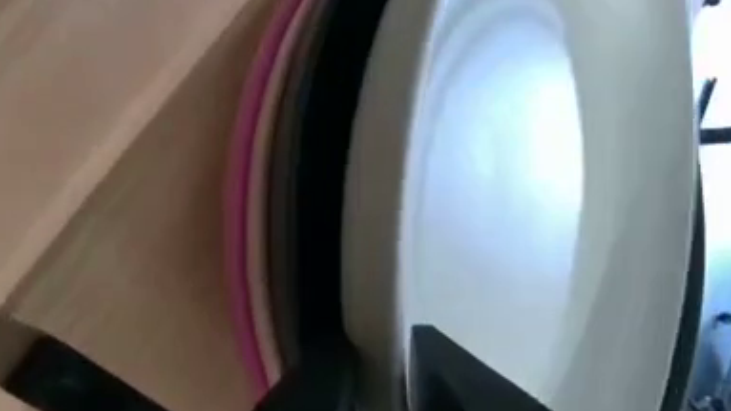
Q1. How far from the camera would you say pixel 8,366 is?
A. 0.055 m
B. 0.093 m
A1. B

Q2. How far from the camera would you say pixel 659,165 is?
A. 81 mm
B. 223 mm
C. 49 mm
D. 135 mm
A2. B

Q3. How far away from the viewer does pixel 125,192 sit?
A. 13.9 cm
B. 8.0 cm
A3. A

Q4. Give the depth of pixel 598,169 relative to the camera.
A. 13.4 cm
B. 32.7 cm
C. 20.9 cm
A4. C

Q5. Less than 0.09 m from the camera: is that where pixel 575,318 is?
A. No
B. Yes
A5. A

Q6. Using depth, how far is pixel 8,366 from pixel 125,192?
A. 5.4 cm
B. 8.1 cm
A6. A

